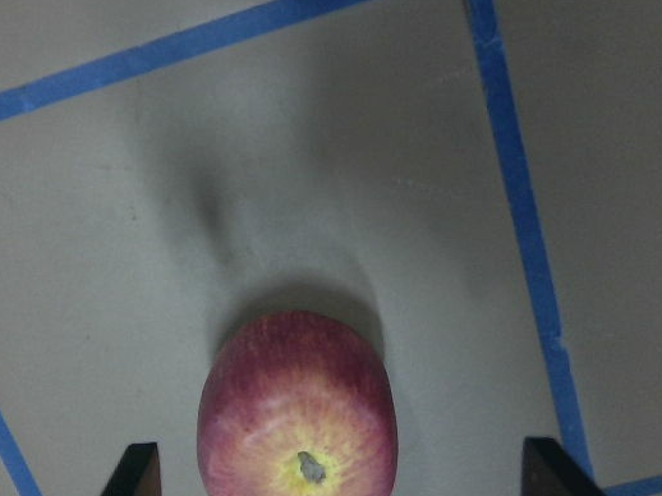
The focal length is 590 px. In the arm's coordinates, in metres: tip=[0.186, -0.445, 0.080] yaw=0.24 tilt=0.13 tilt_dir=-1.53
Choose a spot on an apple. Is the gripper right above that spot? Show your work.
Apple: pixel (297, 440)
Going straight down, the gripper lands at: (332, 397)
Offset right in the image ~ -0.011 m
Offset up in the image ~ -0.013 m
Image right, in the arm's axes = (cos(yaw), sin(yaw)) = (cos(0.24), sin(0.24)) = (0.971, 0.238)
Image up, in the arm's axes = (-sin(yaw), cos(yaw)) = (-0.238, 0.971)
Move = offset right * image right + offset up * image up = -0.011 * (0.971, 0.238) + (-0.013) * (-0.238, 0.971) = (-0.008, -0.015) m
Target = tip + move = (0.186, -0.445) + (-0.008, -0.015) = (0.178, -0.460) m
Distance to move = sqrt((-0.008)**2 + (-0.015)**2) = 0.017 m
Lined up (within 0.02 m)? 0.017 < 0.02, so yes
